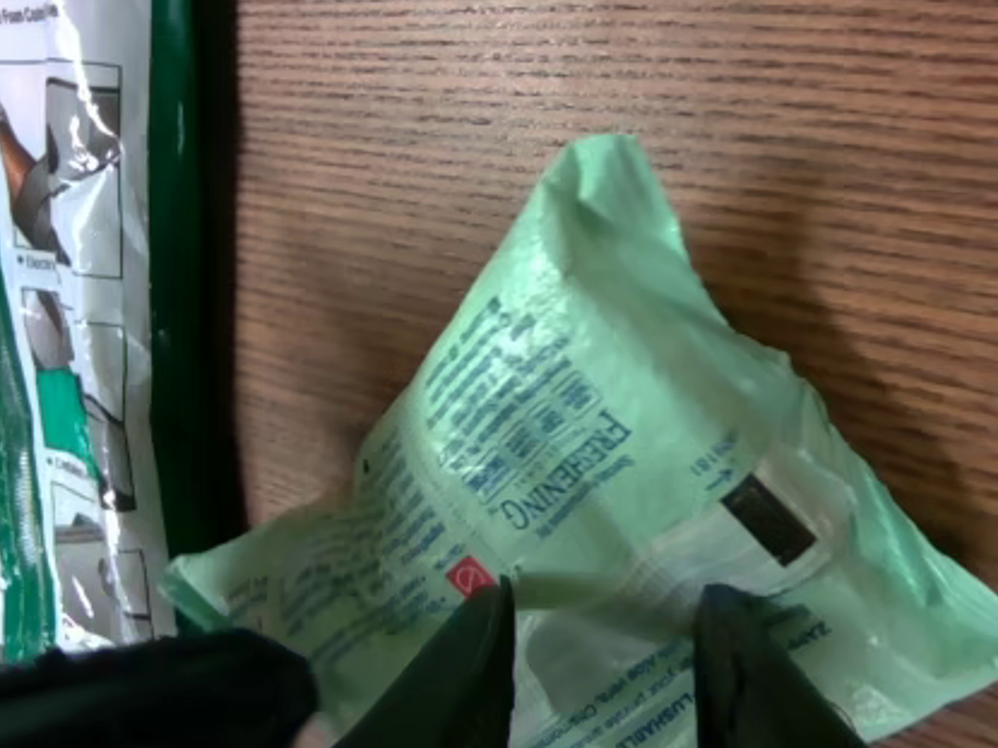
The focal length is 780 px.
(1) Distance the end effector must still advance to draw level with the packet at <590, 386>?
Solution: 7 mm.
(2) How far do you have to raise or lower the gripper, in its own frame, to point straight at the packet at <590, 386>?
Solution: Up 29 mm.
